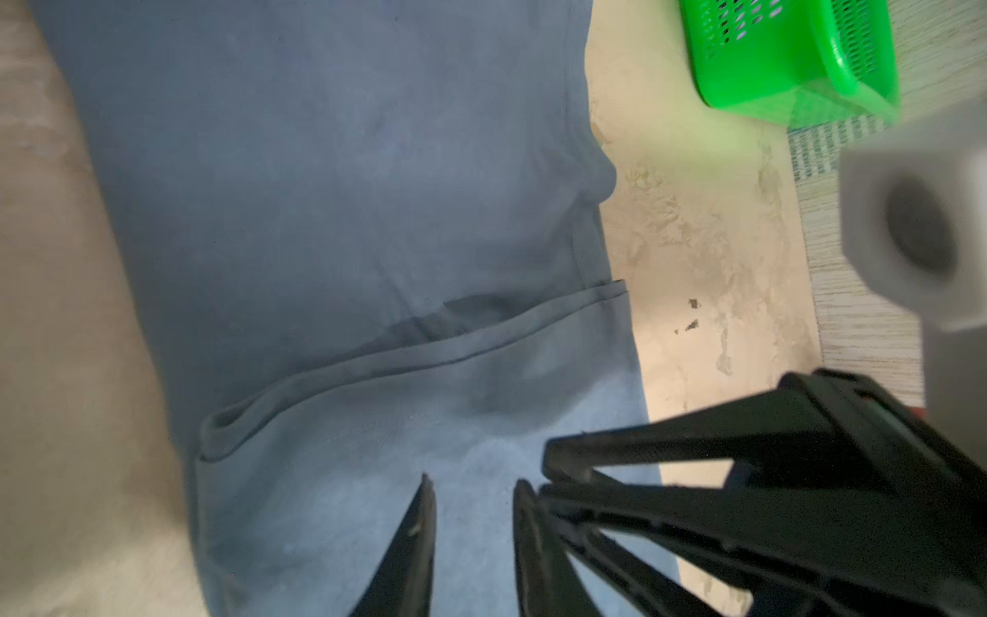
**Which vertical direction in the image leads the gripper away from the green basket at (793, 62)? Answer in JSON.**
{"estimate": "down"}

**Which way must the green basket at (793, 62) move to reach the cloth at (354, 170), left or right? Answer in JSON.**
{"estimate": "left"}

**up or down in the image to move the gripper toward the cloth at (354, 170)? Answer in JSON.**
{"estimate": "up"}

**Thinking about the cloth at (354, 170), would the green basket at (793, 62) need to go farther away from the camera or closer to the camera to end up in the same spot? Answer in JSON.**
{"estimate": "closer"}

